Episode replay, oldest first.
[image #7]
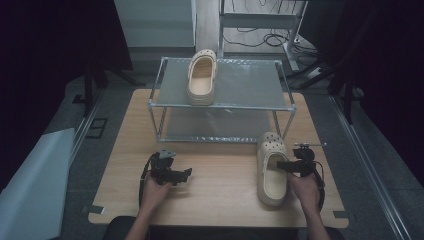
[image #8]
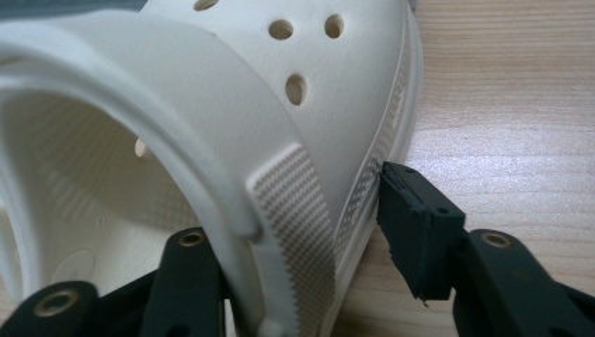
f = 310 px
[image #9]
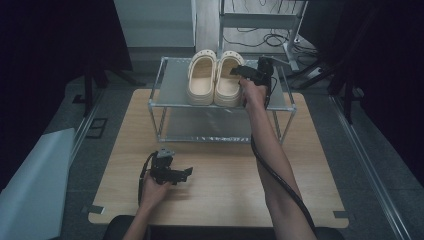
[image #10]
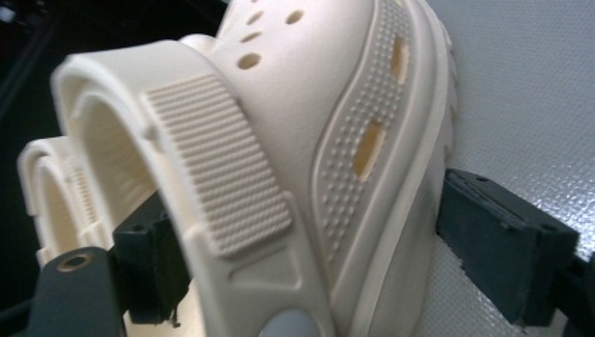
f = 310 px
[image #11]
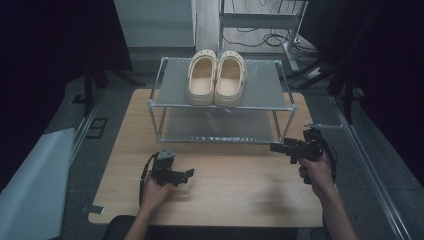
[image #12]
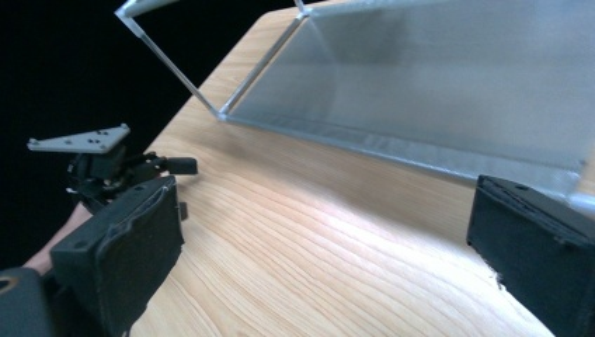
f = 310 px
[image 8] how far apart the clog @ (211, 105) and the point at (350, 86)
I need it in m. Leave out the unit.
0.044
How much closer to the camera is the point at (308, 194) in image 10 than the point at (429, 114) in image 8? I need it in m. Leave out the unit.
0.066
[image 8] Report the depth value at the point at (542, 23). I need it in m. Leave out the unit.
0.137
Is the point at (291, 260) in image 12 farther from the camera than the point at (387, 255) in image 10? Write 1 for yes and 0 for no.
1
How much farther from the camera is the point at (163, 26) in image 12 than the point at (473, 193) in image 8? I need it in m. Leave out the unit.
0.723
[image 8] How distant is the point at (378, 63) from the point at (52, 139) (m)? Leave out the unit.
0.082
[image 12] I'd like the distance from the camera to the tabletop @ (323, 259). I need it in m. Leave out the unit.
0.269
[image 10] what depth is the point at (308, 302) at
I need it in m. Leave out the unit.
0.065
